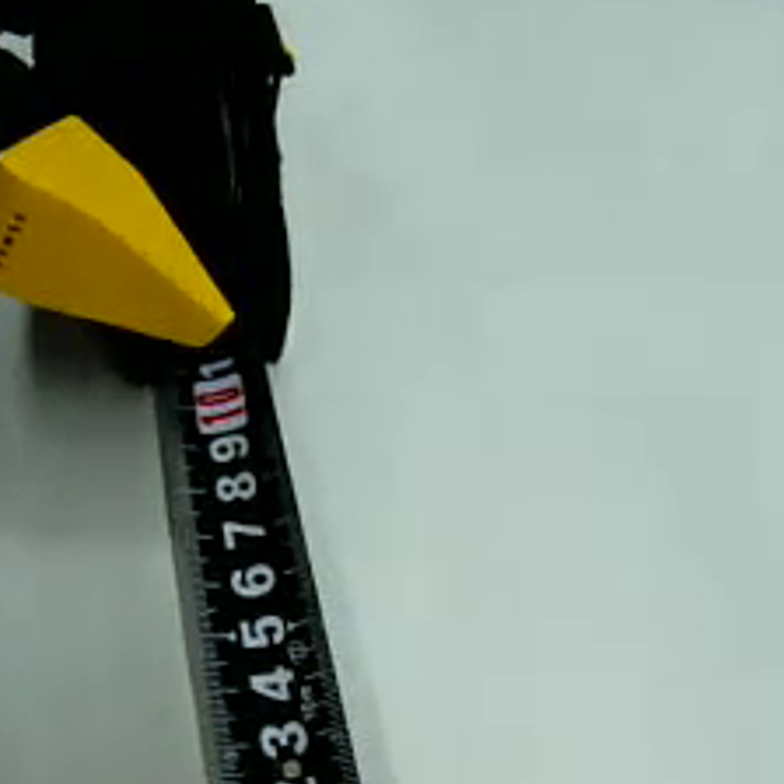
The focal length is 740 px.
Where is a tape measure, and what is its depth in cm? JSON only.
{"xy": [285, 768], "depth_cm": 11.3}
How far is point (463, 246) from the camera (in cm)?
18.4
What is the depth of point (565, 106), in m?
0.209
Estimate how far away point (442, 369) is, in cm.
17.0
